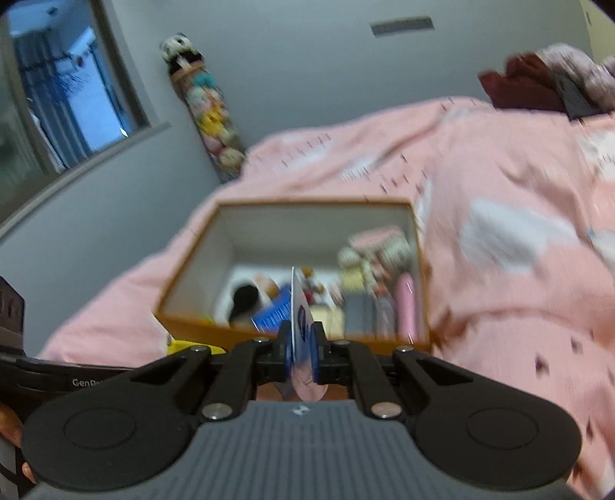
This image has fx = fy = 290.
| deeper of the spot at (523,180) and the spot at (168,181) | the spot at (168,181) |
| camera range to the spot at (250,181) | 876 mm |
| depth reading for the spot at (541,265) | 189 mm |
| the spot at (336,32) observed depth | 1449 mm |
